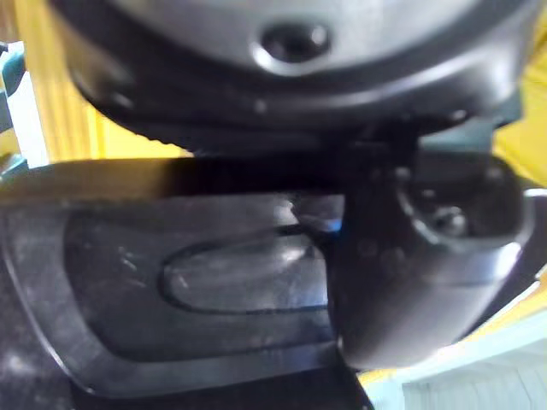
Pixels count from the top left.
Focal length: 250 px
<question>Which sits closer to the camera, the spot at pixel (104, 373) or the spot at pixel (532, 281), in this frame?</question>
<answer>the spot at pixel (104, 373)</answer>
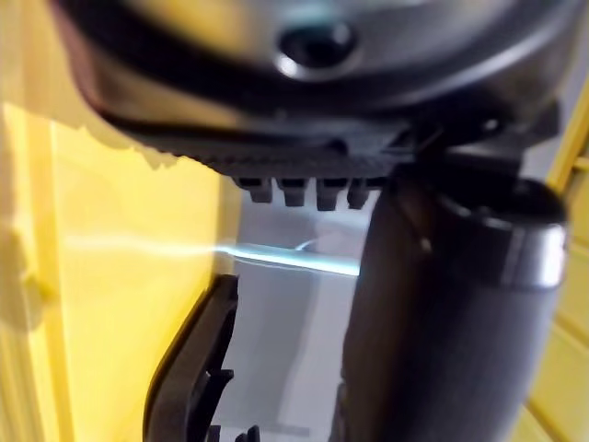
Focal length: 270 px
<question>Which sits closer to the camera, the spot at pixel (366, 119) or the spot at pixel (9, 385), in this frame?</question>
<answer>the spot at pixel (366, 119)</answer>
